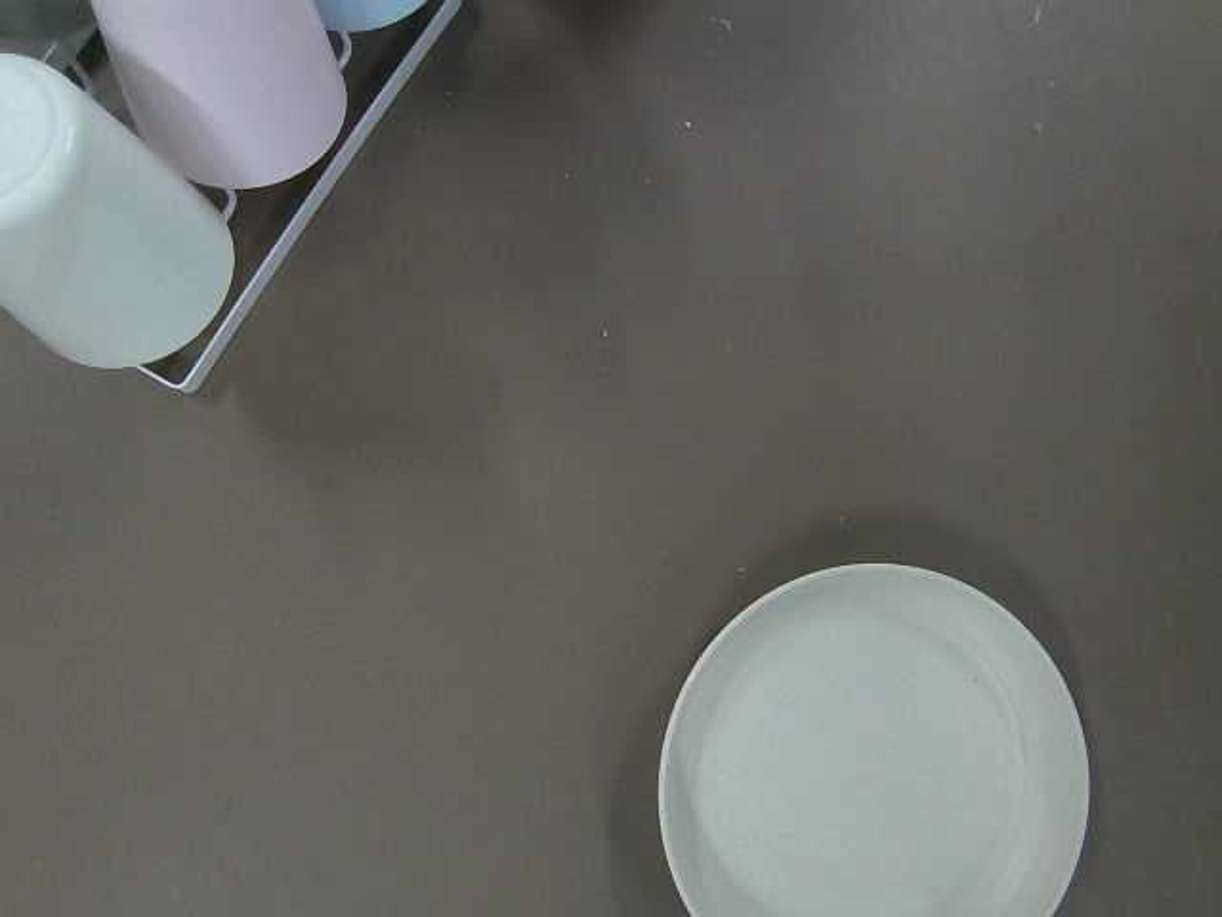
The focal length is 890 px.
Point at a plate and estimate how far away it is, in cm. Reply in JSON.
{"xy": [875, 746], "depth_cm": 41.9}
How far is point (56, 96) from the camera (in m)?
0.249
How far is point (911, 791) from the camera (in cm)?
41.9
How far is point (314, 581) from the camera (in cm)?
39.3
